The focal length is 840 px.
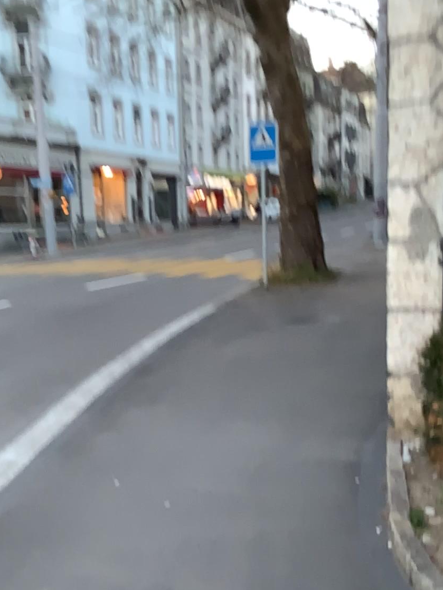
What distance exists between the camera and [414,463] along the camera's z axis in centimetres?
396

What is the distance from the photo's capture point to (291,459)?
4.55 metres

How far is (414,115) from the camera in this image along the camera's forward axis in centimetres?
460

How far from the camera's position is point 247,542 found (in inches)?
139

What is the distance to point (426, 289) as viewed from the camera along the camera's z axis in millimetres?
4542

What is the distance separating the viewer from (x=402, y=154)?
184 inches

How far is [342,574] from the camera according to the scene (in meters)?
3.18

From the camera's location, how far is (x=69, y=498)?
4177 millimetres
